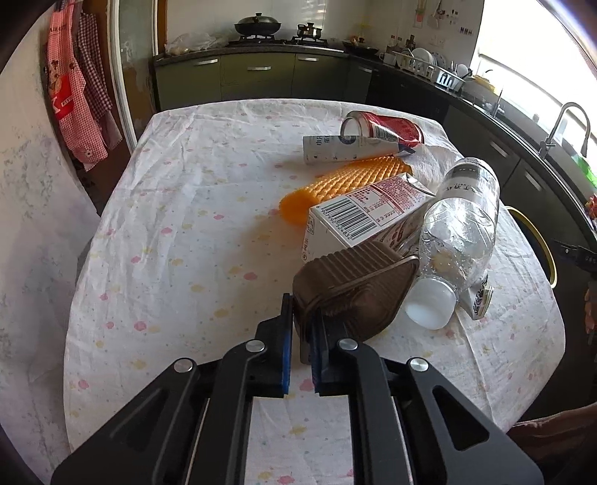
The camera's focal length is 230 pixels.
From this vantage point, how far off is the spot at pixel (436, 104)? About 76 cm
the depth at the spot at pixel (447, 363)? About 13 cm
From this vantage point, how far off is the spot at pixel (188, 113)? About 30 cm
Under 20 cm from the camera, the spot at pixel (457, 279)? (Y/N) Y
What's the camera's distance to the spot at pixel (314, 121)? About 34 cm
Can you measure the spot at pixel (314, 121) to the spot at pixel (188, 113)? About 21 cm
